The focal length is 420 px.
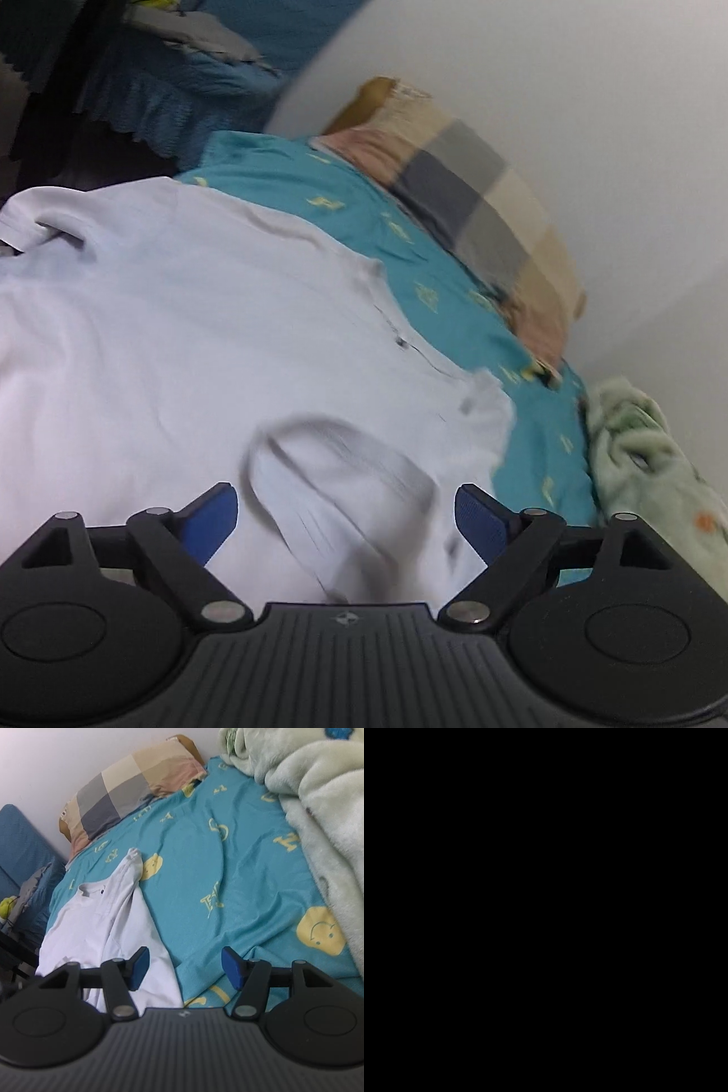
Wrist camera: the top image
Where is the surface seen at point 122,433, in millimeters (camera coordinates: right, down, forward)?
(-97, 27, 147)

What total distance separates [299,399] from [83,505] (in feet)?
0.47

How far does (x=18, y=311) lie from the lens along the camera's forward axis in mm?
133

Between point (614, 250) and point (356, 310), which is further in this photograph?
point (614, 250)

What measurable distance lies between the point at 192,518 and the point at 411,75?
1.17 metres

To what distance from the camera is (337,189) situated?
544mm

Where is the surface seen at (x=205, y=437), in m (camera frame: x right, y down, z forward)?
(-0.072, 0.033, 0.180)

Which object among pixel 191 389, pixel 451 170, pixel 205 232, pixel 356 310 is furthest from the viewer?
pixel 451 170

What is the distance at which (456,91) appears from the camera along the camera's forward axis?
931 mm

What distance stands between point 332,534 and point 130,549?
0.413 ft

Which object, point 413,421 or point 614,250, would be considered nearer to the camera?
point 413,421

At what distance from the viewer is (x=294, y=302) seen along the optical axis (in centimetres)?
30.6

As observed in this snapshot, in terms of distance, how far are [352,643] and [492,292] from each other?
0.81 m

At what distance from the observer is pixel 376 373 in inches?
13.29

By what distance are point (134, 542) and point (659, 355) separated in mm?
1441

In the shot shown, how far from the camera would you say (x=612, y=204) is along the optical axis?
103.0 cm

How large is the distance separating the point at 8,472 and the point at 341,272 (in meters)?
0.33

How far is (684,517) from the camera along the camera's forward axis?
1.491 ft

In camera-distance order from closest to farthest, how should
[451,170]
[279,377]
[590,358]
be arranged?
[279,377] → [451,170] → [590,358]

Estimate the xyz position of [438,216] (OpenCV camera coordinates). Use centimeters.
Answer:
(14.3, -28.0, 75.9)

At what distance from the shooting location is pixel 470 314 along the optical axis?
62.2 cm

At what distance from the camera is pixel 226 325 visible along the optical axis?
23.7cm

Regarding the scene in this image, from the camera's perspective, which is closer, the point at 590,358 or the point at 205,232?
the point at 205,232
